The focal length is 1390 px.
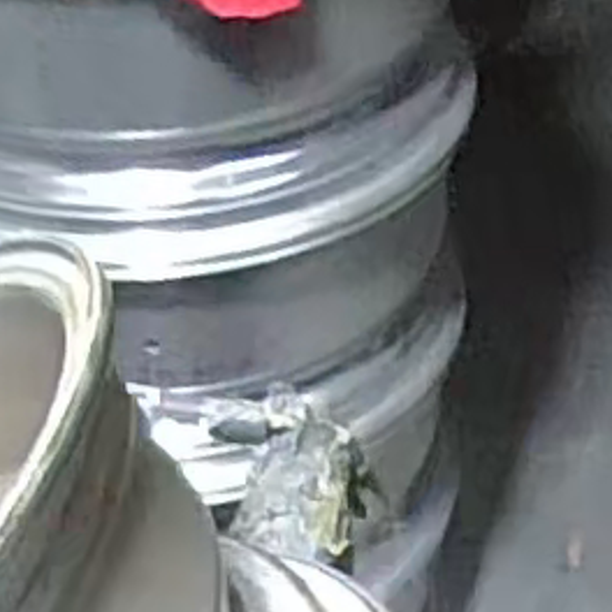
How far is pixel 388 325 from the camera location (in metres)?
1.088

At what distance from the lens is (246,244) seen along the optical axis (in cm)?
93.2

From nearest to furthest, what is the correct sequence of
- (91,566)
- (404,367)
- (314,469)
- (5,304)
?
1. (91,566)
2. (5,304)
3. (314,469)
4. (404,367)

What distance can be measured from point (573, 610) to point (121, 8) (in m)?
0.922

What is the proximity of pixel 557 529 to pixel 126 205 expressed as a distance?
2.591ft

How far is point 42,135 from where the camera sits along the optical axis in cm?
90.3

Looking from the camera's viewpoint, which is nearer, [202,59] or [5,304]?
[5,304]

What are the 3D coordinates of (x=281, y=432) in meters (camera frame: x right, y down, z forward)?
(-0.012, 0.063, 0.692)

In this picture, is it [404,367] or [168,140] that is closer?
[168,140]

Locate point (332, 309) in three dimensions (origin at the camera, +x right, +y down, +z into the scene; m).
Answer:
(0.020, 0.003, 1.035)

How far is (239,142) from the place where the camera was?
91.1 centimetres

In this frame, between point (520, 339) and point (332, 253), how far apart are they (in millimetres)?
621

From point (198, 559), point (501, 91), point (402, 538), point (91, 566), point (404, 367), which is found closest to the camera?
point (91, 566)

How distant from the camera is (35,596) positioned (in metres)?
0.344

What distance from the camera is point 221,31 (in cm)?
83.8

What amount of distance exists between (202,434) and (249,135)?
278mm

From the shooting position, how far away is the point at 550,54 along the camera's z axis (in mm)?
2052

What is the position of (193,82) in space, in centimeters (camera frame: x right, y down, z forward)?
(-6.9, -13.8, 87.0)

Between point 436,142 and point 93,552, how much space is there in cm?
70.1

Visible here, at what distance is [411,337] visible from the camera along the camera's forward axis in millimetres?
1107

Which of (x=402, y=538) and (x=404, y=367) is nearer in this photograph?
(x=404, y=367)

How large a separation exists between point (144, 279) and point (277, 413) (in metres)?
0.265

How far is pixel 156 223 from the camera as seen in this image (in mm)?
921
